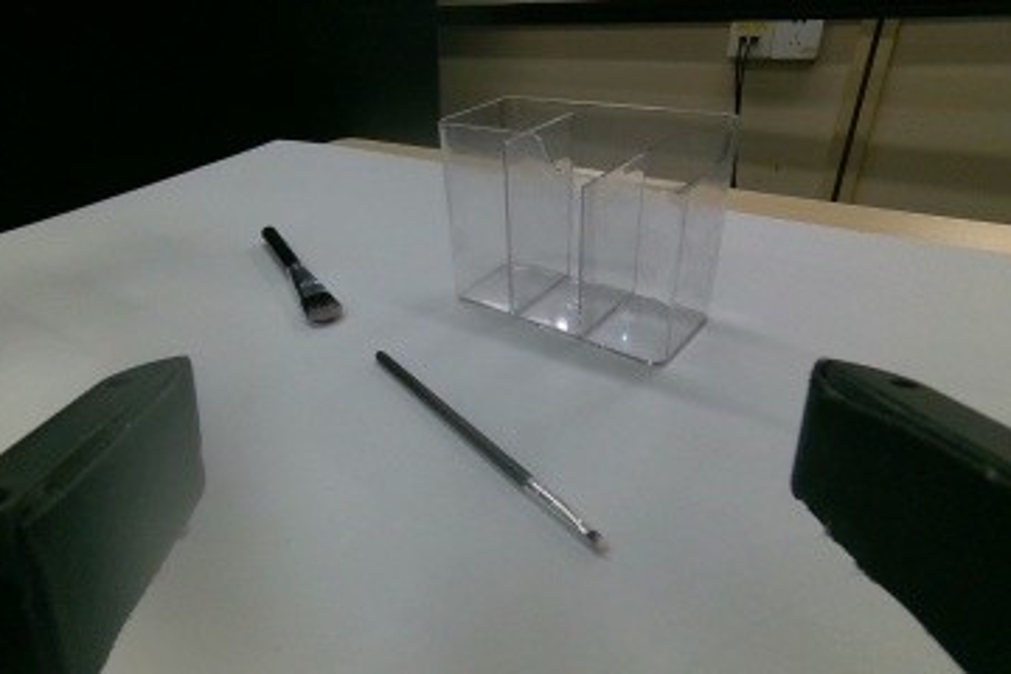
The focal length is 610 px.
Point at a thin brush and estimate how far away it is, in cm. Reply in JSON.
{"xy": [318, 301], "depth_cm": 34.5}
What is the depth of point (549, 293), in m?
0.300
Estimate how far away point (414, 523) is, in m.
0.217
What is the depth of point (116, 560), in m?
0.065
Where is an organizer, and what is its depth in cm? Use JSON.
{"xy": [588, 183], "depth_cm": 25.3}
